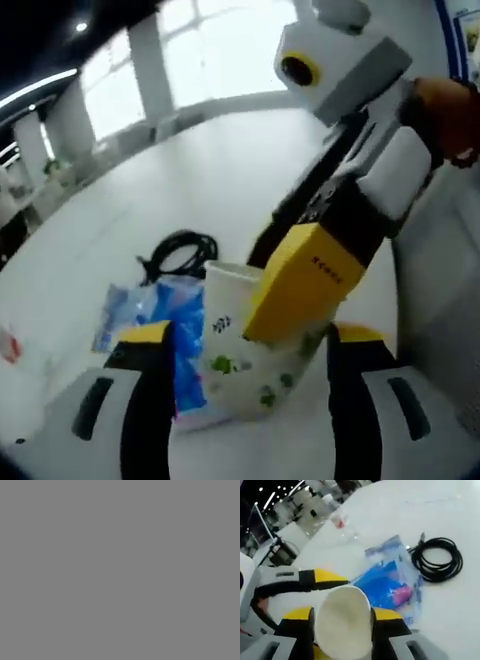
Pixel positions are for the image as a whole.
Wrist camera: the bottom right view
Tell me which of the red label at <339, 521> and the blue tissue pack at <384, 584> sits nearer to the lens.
The blue tissue pack.
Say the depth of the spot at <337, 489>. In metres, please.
2.564 metres.
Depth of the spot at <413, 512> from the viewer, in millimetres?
349 millimetres.
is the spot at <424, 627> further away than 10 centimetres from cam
Yes.
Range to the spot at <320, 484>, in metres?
2.579 metres.
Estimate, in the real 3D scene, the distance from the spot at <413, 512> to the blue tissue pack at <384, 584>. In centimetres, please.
29.5 centimetres.
